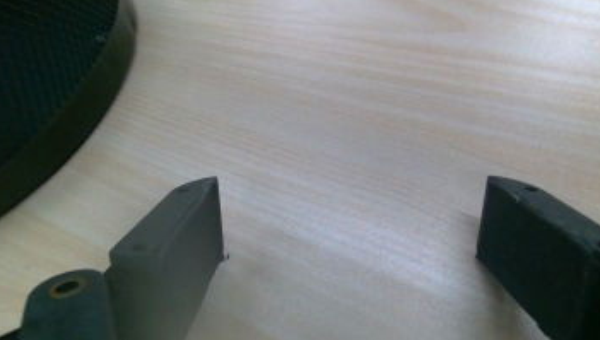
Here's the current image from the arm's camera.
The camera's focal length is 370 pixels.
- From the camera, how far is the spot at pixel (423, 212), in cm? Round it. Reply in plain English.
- The distance from the camera to the spot at pixel (423, 212) is 11 cm.
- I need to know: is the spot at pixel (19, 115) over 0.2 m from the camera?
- no
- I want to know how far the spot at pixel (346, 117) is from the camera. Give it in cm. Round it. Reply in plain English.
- The spot at pixel (346, 117) appears at a camera distance of 13 cm.
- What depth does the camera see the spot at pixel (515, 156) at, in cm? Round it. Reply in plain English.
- The range from the camera to the spot at pixel (515, 156) is 12 cm.
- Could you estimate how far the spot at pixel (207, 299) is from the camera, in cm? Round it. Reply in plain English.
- The distance from the camera to the spot at pixel (207, 299) is 11 cm.
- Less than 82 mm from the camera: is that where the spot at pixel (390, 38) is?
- no
